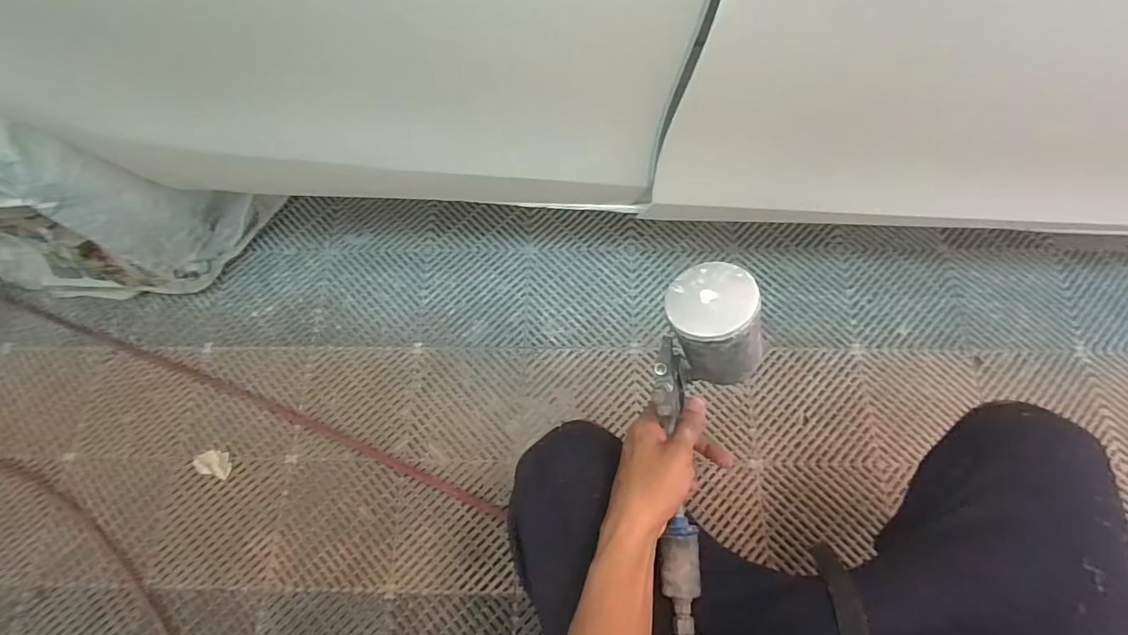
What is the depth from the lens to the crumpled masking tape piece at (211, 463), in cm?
88.1
